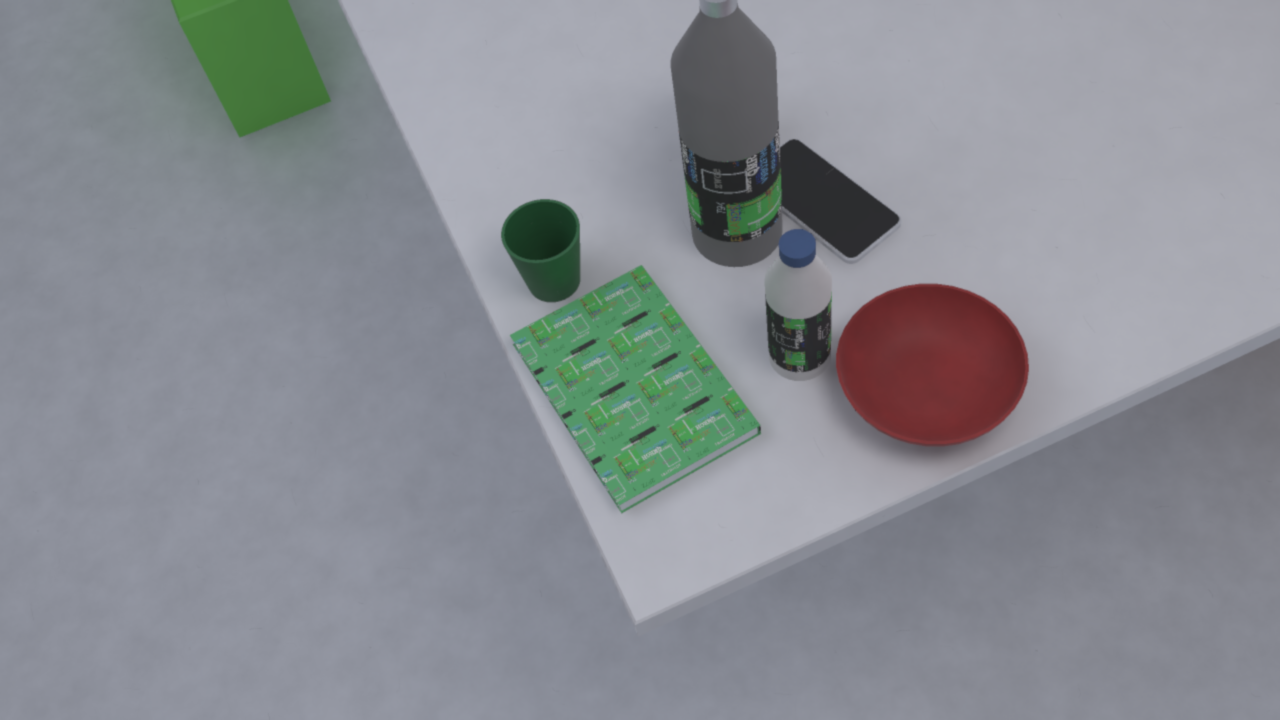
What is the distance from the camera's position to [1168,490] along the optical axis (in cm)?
182.6

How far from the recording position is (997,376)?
122.7 cm

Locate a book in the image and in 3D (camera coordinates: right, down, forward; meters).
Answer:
(634,387), at (-0.005, 0.025, 1.256)

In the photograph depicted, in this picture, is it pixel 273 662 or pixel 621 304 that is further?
pixel 273 662

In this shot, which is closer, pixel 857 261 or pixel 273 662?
pixel 857 261

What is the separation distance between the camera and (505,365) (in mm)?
2042

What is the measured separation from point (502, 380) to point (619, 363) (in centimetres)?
77.8

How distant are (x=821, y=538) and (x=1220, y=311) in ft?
1.38

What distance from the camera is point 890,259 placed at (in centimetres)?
132.1

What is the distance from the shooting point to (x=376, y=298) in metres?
2.13

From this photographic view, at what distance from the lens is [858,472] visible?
3.958ft

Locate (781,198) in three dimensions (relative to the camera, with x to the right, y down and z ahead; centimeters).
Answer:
(13.2, -15.1, 130.8)

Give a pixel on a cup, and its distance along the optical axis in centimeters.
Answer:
[545,240], 133.9 centimeters

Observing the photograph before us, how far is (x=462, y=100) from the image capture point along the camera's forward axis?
58.62 inches

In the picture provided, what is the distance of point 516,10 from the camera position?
1.55 metres

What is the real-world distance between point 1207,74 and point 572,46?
652 mm

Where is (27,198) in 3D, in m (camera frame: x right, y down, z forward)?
(-1.014, -0.267, 2.319)

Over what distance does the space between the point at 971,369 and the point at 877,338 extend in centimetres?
8.7
